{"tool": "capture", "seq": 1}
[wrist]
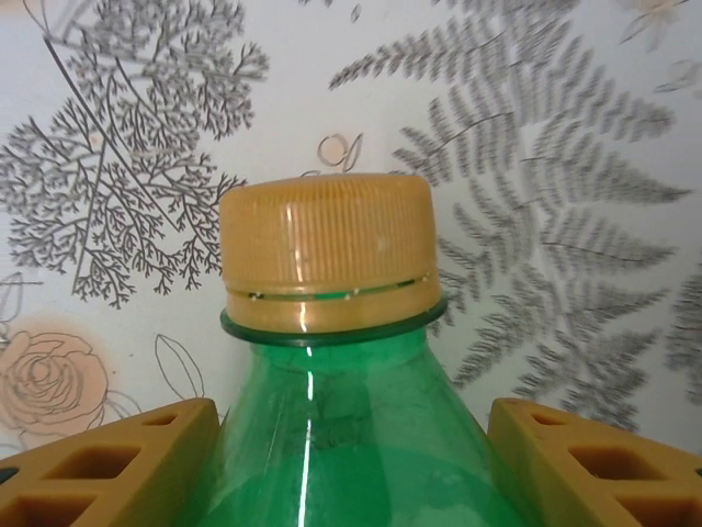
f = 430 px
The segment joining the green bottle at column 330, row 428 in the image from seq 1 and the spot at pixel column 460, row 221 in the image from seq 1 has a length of 7 cm.
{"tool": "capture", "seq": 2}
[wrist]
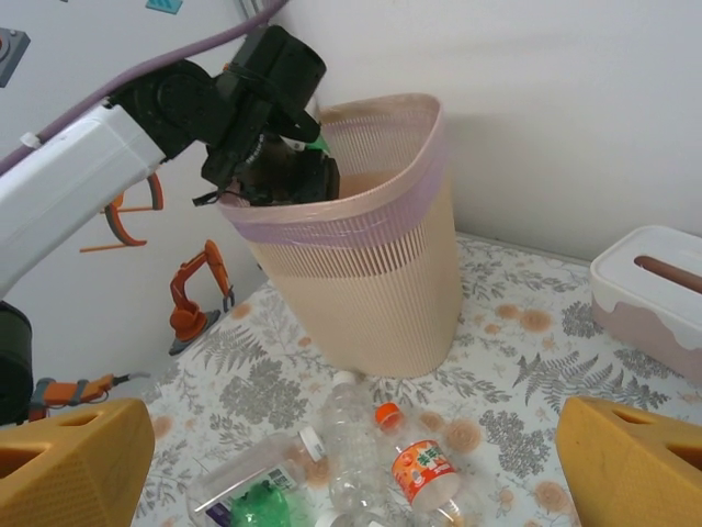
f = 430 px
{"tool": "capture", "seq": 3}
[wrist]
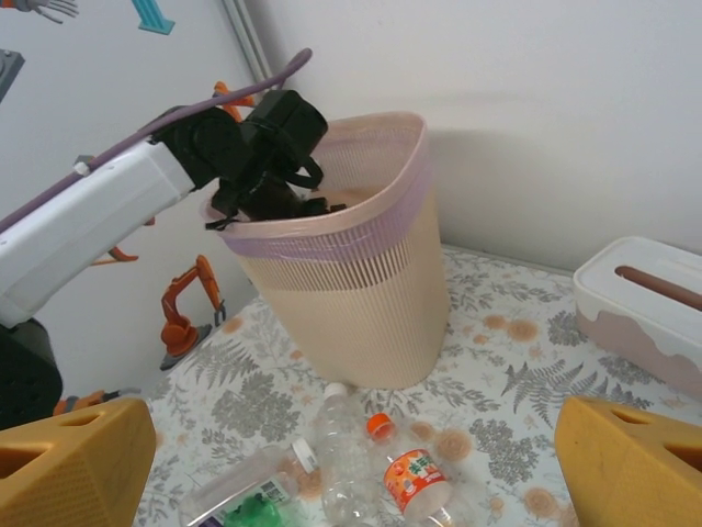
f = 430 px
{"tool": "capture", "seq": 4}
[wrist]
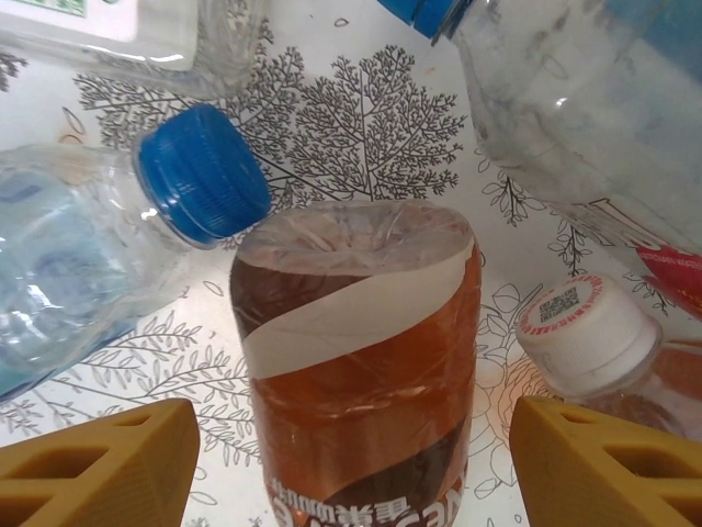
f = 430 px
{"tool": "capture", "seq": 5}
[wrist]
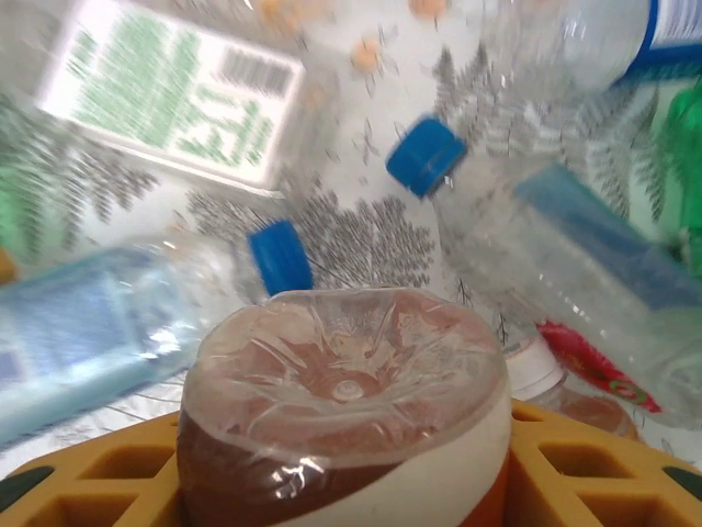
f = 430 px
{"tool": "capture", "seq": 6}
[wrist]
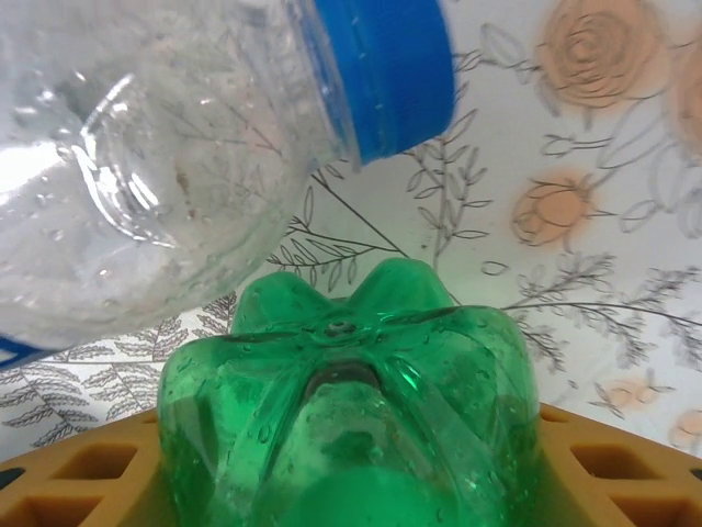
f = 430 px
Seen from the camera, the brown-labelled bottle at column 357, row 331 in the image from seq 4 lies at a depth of 8 cm.
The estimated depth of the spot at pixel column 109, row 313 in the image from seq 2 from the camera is 73 cm.
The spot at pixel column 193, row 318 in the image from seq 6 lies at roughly 12 cm from the camera.
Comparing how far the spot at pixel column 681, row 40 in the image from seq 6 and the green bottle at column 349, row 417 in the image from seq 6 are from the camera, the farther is the spot at pixel column 681, row 40 in the image from seq 6.
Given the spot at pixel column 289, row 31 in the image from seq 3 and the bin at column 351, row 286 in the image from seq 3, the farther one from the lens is the spot at pixel column 289, row 31 in the image from seq 3.
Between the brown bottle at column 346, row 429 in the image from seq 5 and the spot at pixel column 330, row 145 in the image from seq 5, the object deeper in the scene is the spot at pixel column 330, row 145 in the image from seq 5.
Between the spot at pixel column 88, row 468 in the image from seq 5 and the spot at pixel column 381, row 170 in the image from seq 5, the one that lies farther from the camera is the spot at pixel column 381, row 170 in the image from seq 5.
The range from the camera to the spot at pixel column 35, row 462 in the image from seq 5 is 7 cm.
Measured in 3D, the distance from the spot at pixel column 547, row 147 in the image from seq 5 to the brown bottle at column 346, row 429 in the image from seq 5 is 20 cm.
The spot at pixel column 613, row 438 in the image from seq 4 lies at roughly 7 cm from the camera.
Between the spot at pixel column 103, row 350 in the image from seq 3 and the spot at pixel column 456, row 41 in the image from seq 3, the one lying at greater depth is the spot at pixel column 103, row 350 in the image from seq 3.
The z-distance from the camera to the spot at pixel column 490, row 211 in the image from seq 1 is 12 cm.
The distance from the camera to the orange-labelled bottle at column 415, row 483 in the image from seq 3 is 43 cm.
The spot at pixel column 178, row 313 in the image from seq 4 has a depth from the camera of 15 cm.
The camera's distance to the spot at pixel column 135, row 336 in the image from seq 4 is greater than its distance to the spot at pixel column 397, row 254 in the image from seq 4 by 7 cm.
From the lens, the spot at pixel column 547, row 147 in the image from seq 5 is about 21 cm away.
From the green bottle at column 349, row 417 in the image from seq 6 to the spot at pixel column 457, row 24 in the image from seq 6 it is 9 cm.
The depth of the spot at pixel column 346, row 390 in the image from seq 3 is 58 cm.
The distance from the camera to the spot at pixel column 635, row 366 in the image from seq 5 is 17 cm.
